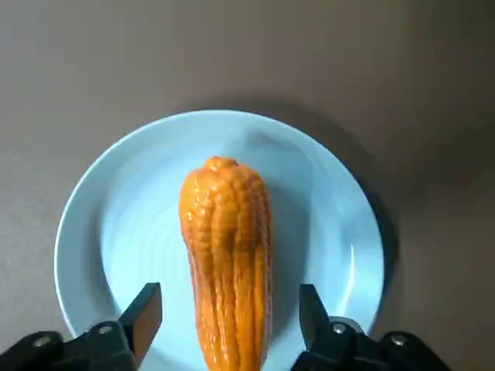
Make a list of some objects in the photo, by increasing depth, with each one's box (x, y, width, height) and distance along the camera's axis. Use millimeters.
1. orange corn cob: [179, 157, 92, 214], 130 mm
2. light blue plate: [55, 111, 329, 260], 178 mm

